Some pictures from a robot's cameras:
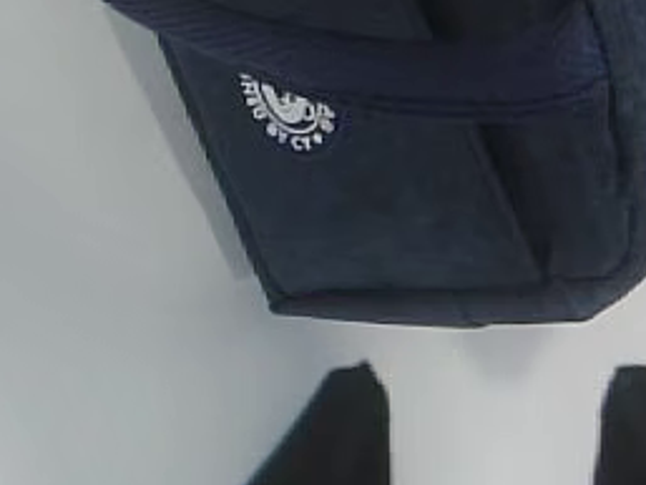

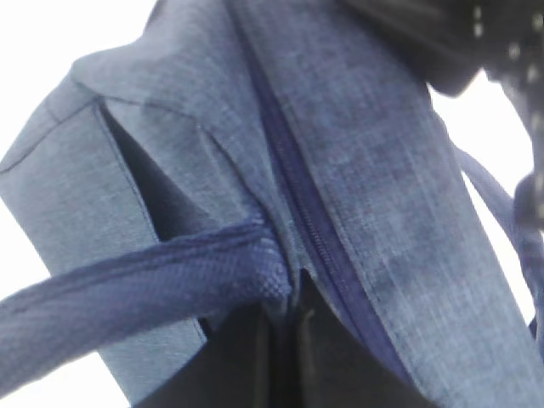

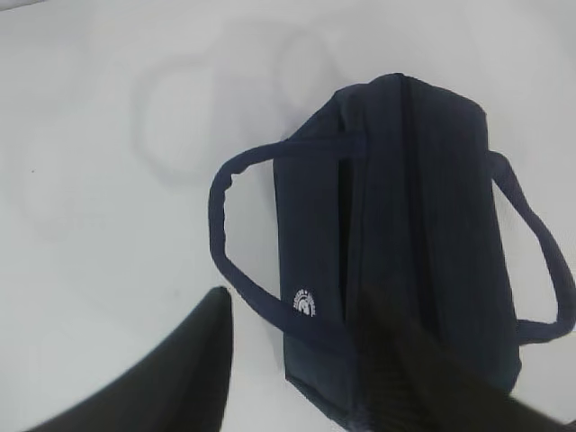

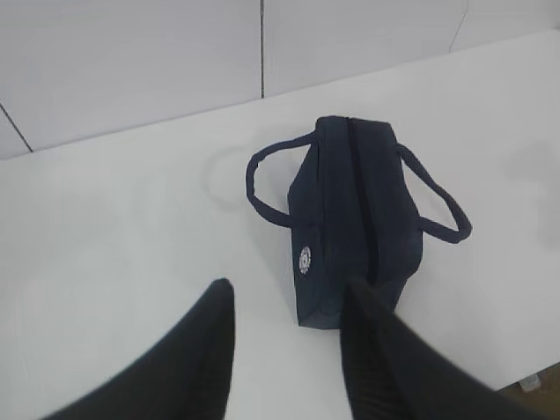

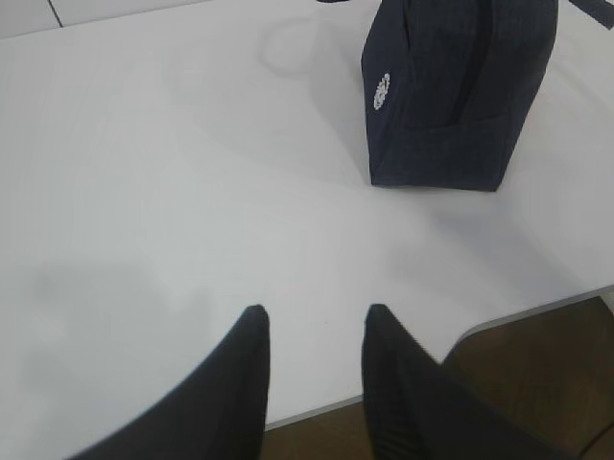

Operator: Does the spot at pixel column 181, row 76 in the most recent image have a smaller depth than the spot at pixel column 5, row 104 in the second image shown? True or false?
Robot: false
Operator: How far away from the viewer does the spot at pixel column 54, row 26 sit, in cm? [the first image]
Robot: 37.0cm
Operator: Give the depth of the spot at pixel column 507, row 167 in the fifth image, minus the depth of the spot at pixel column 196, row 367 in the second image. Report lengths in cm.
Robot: 37.9cm
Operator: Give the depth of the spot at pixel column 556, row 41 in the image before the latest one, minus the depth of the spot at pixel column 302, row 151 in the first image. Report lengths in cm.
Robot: 62.0cm
